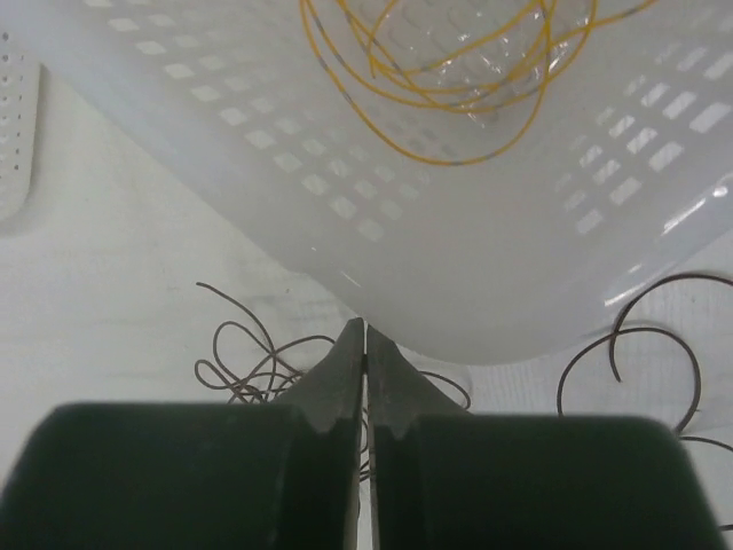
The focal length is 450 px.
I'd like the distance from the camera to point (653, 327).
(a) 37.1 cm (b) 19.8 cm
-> (b)
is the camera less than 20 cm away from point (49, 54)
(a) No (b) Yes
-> (b)
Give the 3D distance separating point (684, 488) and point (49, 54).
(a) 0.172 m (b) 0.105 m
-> (a)
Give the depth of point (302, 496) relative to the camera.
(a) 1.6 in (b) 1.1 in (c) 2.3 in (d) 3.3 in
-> (a)
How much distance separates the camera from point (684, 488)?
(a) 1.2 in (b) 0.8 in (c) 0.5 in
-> (a)
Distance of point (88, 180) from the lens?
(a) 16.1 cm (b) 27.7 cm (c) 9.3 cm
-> (b)
